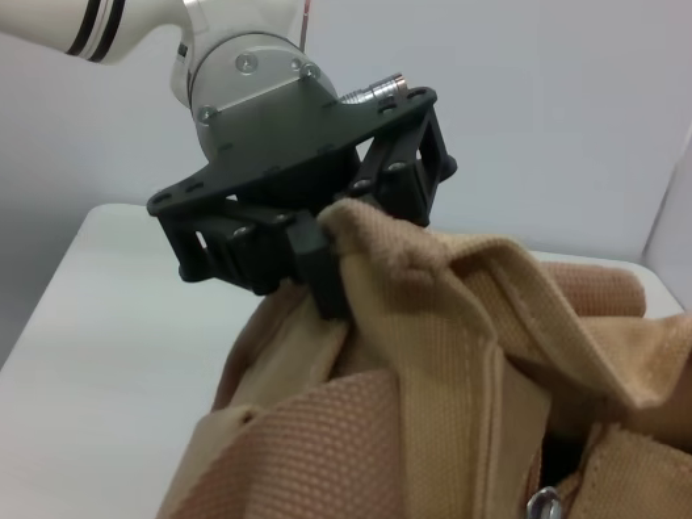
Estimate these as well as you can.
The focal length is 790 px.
Q: Please report the distance between the lens and the point at <525, 189>. (Unit: centimetres) Leave out the unit.
A: 84.2
Q: Distance, the point at <137, 160> to the point at <147, 54>? (Unit: centimetres) Leave out the unit.
A: 10.7
Q: Find the depth of the point at <537, 153>. (Unit: centimetres) Leave out the unit.
A: 82.4
Q: How far from the camera would you say the point at <134, 505> is? (Unit: centimetres) Leave out the unit.
A: 47.5
Q: Let me know the depth of the point at <17, 309>. (Unit: centimetres) Leave out the unit.
A: 86.1
Q: If I drew a straight line from the point at <134, 505> to the point at <537, 153>, how long would it be? (Unit: centimetres) Leave out the unit.
A: 54.0
Q: From the camera, how far is the point at <475, 143>? (Unit: centimetres) Leave out the unit.
A: 81.4
